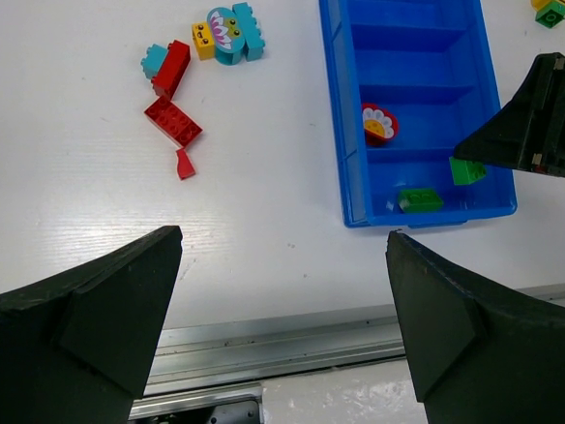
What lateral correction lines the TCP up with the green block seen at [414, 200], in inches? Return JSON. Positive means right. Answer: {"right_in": 6.0}
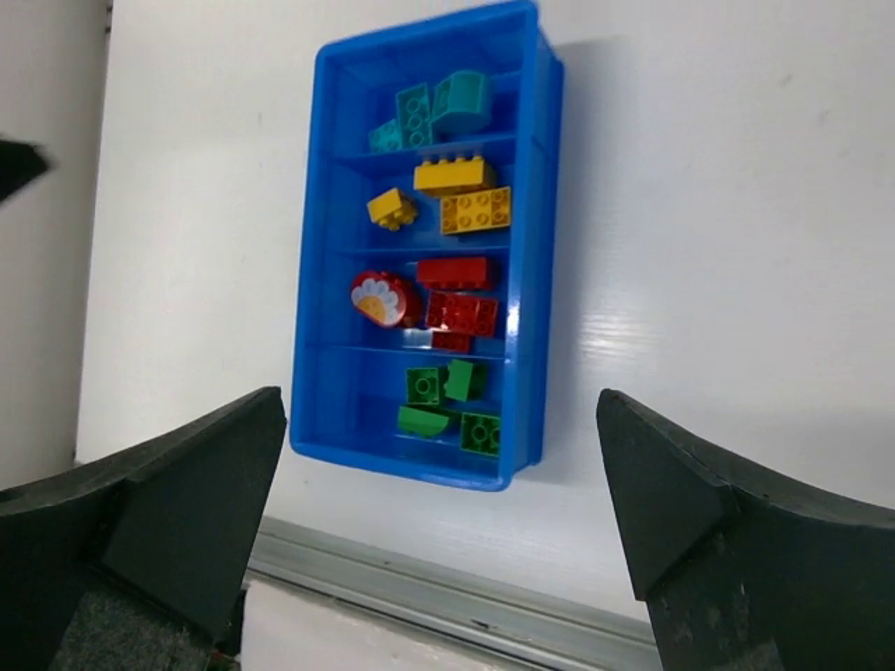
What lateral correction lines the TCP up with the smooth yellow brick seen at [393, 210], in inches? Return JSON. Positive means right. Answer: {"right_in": -2.1}
